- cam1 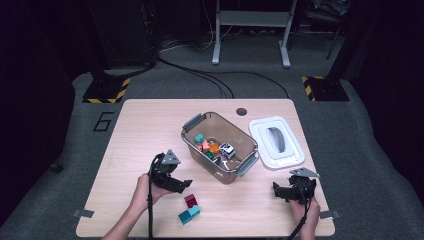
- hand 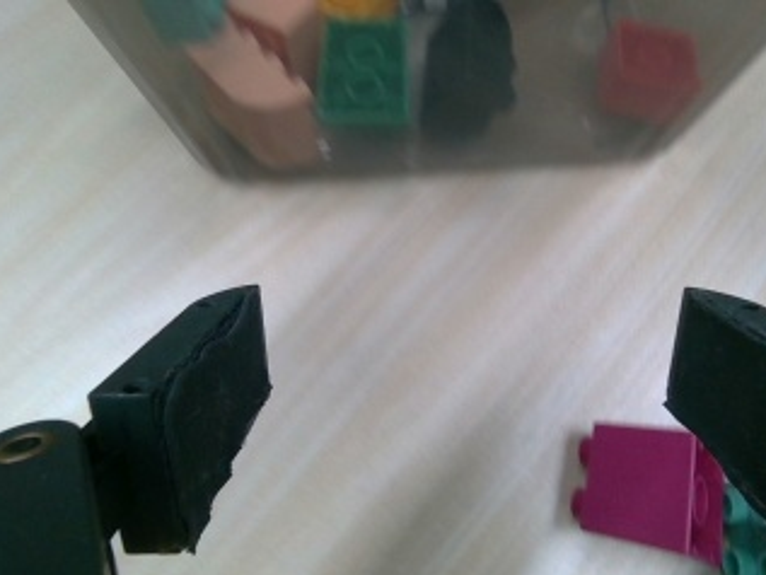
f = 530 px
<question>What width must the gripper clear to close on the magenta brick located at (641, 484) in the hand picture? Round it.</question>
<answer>roughly 4 cm</answer>
